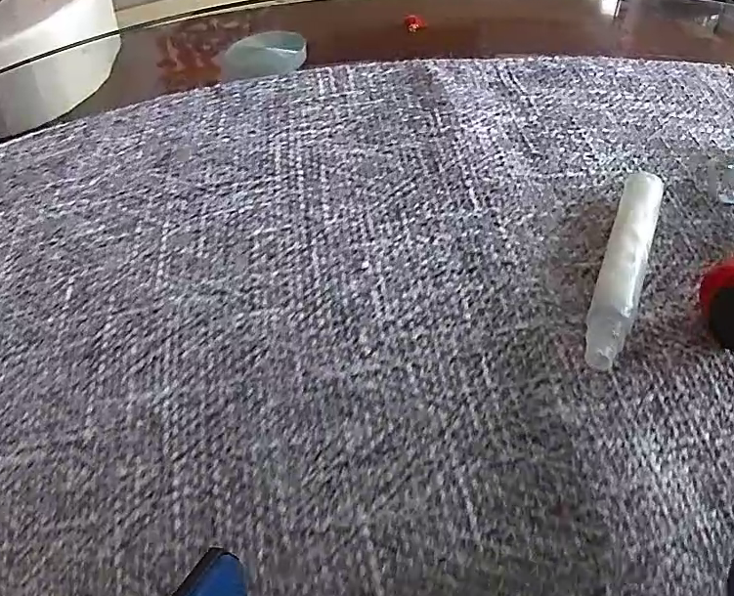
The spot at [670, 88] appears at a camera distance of 263 millimeters.
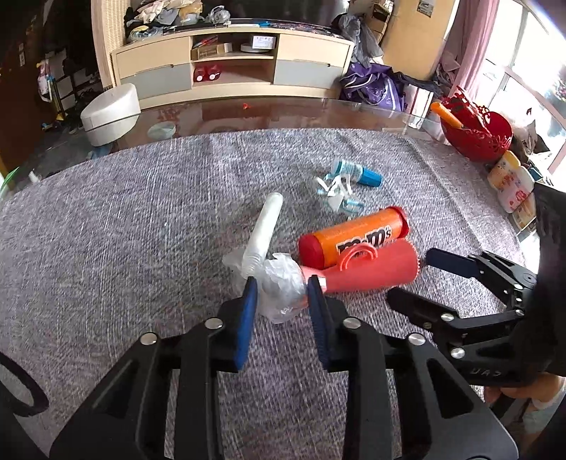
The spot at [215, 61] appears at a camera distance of 1037 millimeters.
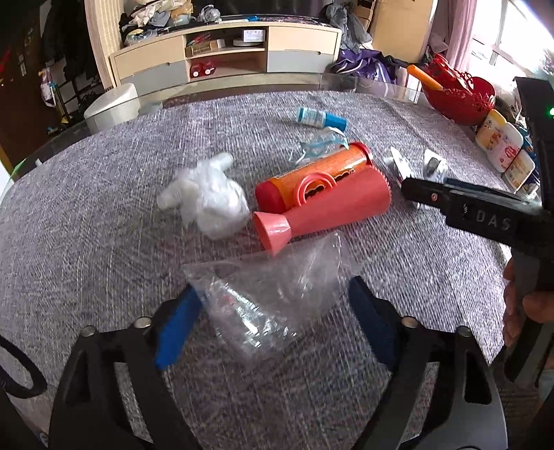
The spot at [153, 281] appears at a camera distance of 116 millimeters.
